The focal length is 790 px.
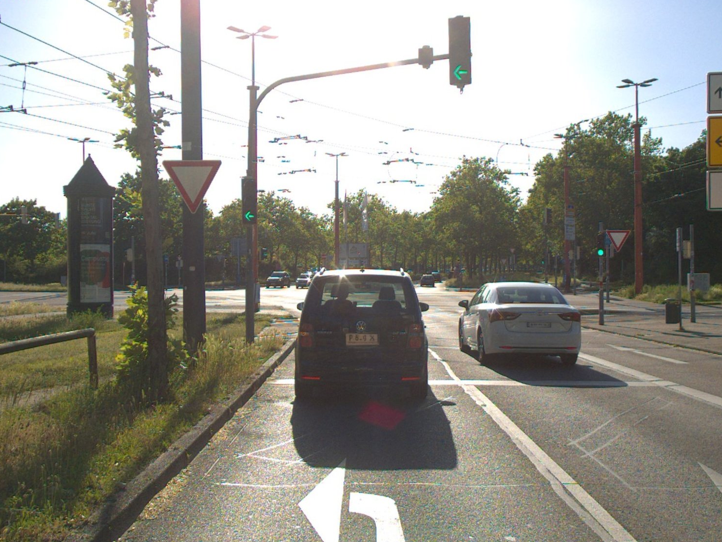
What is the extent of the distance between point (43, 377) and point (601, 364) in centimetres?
947

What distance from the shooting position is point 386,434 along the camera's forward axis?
781cm

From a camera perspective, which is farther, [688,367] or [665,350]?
[665,350]

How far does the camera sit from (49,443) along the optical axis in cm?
555

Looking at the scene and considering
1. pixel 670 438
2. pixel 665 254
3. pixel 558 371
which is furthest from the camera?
pixel 665 254

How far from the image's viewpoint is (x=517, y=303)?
44.8ft

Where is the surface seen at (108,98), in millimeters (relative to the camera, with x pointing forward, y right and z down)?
(9007, -2869, -1873)

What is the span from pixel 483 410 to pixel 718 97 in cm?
1368

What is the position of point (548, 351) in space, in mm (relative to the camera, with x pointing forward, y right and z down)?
(13335, 3187, 1309)

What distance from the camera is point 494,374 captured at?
41.4ft

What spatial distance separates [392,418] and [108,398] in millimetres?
3140

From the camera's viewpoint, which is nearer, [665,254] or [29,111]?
[29,111]

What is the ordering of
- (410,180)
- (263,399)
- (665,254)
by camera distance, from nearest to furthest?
1. (263,399)
2. (410,180)
3. (665,254)

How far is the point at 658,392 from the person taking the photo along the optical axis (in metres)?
10.8

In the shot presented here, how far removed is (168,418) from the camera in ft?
24.5

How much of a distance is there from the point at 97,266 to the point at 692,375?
20.2 m

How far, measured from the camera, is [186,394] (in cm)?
921

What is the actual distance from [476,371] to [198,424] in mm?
6471

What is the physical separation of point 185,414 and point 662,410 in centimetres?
555

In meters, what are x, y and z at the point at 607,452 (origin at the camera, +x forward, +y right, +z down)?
(7.03, 2.21, 1.55)

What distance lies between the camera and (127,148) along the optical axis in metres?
9.09

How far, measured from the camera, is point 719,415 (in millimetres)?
8973

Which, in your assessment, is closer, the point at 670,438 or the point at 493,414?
the point at 670,438
